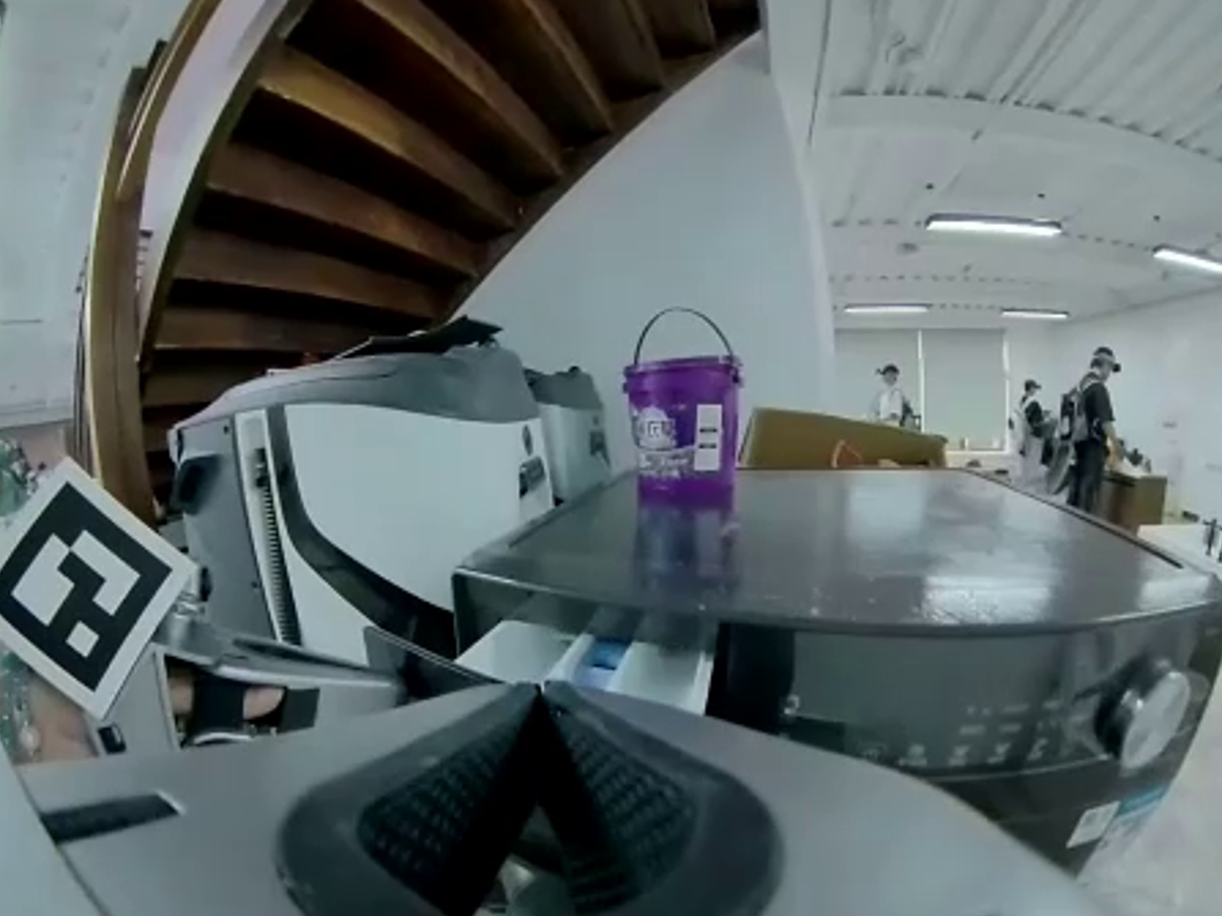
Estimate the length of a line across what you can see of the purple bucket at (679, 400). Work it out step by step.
Physical size ≈ 13.9 cm
Edges: (630, 404), (736, 404)
Apparent size = 736 − 630 = 106 px
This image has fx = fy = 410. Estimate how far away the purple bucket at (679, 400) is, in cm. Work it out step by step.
Distance = focal length × physical size / apparent size = 410 × 13.9 / 106 = 53.8 cm
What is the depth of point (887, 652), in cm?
17.4
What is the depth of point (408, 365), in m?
0.549
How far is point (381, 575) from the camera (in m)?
0.540
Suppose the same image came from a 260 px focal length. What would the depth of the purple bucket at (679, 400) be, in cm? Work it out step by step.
Distance = focal length × physical size / apparent size = 260 × 13.9 / 106 = 34.1 cm
